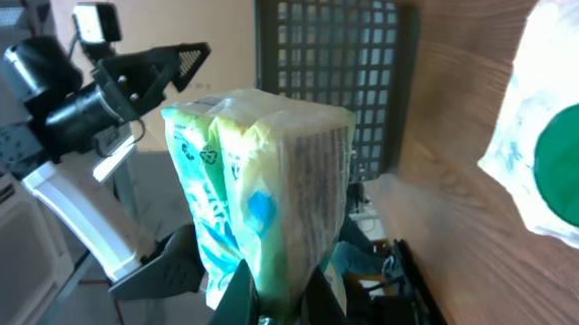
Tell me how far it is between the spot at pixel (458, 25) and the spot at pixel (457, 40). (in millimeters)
18 mm.
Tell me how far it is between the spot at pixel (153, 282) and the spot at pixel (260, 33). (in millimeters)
409 mm.
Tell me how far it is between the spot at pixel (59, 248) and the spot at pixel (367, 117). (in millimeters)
3414 mm.
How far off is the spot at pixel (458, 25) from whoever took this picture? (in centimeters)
39.9 cm.
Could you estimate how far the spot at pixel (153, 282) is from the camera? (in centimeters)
46.1 cm.
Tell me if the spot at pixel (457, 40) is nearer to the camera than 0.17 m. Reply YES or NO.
NO.
